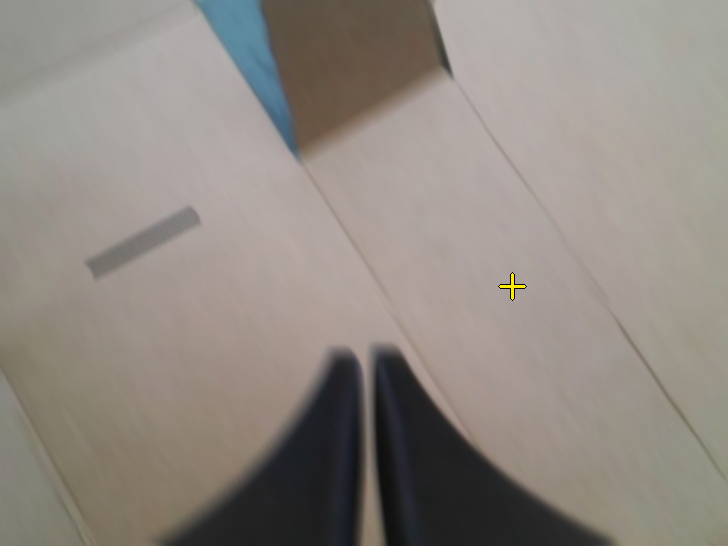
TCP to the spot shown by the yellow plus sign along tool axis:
18 cm
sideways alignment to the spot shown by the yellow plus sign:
8 cm to the right
